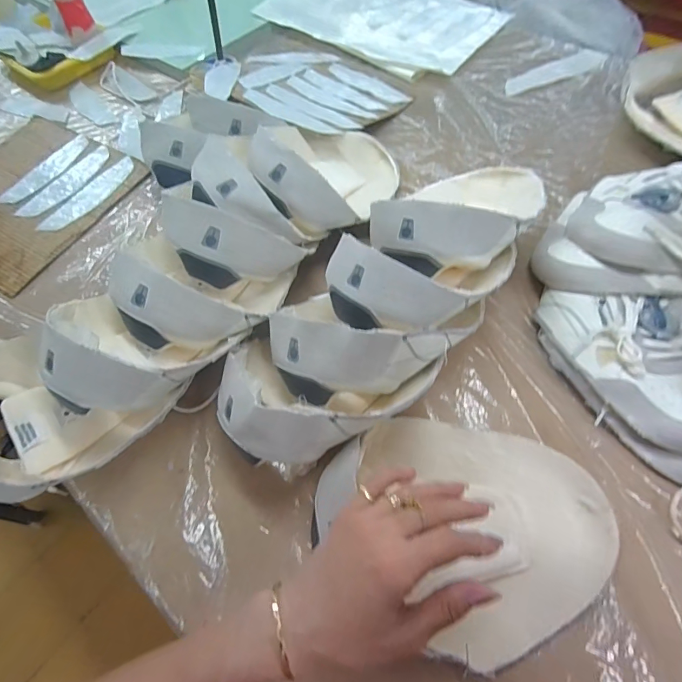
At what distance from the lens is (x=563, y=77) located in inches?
28.59

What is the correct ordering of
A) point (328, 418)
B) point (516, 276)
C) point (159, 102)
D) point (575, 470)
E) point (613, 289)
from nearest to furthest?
point (328, 418) → point (575, 470) → point (613, 289) → point (516, 276) → point (159, 102)

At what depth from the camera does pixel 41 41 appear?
2.572 ft

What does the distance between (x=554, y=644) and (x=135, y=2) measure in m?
1.243

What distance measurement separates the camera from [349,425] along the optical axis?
14.28 inches

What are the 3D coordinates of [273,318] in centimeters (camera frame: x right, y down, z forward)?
(-6.9, -2.3, 42.4)

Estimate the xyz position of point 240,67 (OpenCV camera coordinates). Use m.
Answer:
(-0.172, -0.467, 0.691)

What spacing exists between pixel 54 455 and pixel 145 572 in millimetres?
144

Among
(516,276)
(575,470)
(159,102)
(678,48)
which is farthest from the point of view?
(159,102)

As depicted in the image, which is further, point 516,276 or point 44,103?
point 44,103

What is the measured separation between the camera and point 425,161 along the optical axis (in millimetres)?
630

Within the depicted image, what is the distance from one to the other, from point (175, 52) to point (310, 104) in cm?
34.6

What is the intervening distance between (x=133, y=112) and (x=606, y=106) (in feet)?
2.564

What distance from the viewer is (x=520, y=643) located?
1.162 ft

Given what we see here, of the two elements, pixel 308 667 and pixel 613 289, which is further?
pixel 613 289

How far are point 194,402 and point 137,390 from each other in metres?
0.093

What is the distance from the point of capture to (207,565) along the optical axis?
15.03 inches

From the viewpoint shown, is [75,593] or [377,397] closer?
[377,397]

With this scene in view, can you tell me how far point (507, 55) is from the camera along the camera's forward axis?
0.760m

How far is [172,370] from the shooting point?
14.54 inches

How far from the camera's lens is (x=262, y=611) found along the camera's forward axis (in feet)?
0.889

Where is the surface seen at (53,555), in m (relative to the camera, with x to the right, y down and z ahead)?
(-0.693, 0.512, 1.006)

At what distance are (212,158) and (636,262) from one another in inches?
18.52
